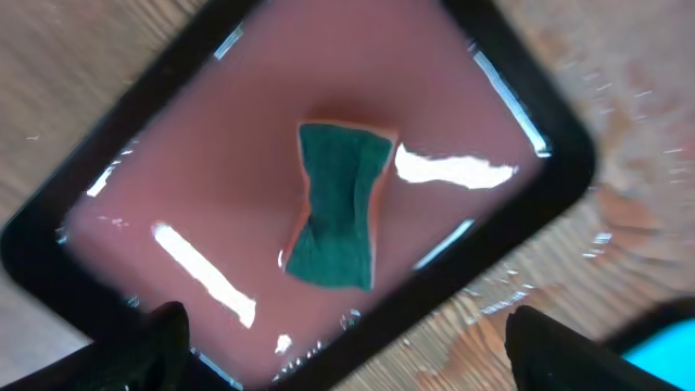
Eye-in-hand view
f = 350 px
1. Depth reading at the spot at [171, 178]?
~20.5 cm
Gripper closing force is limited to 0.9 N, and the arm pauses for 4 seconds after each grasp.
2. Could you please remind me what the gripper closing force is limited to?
The gripper closing force is limited to 0.9 N.
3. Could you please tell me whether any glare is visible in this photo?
Yes, there are bright white reflections on the shiny, wet-looking surfaces.
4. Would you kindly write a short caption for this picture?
A green sponge-like item sits in a black-rimmed tray of pinkish liquid on a wet wooden surface.
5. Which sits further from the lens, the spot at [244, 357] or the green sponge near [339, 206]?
the spot at [244, 357]
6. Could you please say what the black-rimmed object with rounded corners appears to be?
A tray
